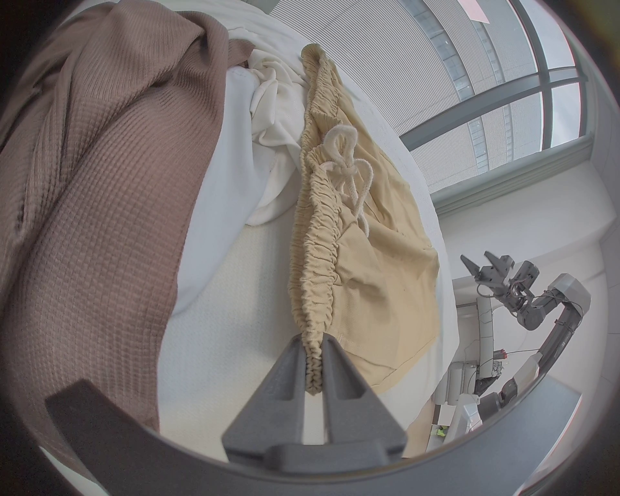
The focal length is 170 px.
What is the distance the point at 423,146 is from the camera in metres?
1.090

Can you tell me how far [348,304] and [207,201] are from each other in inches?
4.29

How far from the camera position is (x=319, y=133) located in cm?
12.4

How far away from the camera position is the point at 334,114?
13.0cm

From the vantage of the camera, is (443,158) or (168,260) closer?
(168,260)

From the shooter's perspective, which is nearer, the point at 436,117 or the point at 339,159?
the point at 339,159

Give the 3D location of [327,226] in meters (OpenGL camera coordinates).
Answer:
(0.011, 0.013, -0.100)

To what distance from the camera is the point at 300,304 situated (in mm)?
84

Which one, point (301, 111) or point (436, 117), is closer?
point (301, 111)

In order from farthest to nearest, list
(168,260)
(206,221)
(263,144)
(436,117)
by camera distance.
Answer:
(436,117) > (263,144) > (206,221) > (168,260)

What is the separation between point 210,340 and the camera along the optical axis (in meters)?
0.073

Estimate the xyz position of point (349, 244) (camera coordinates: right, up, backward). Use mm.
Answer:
(28, 2, -113)

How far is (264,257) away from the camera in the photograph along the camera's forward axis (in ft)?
0.360

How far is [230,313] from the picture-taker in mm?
85

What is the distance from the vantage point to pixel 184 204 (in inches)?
2.30

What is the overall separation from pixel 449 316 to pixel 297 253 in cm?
75.0

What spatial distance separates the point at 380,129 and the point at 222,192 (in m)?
0.643

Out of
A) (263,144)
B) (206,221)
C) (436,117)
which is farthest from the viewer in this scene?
(436,117)

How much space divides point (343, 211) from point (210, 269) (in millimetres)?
93

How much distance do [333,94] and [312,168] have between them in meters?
0.100

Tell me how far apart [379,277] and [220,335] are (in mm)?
123

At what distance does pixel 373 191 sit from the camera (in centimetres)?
19.7

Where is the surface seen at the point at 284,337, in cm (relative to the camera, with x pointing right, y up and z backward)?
(-1.6, -5.9, -10.2)
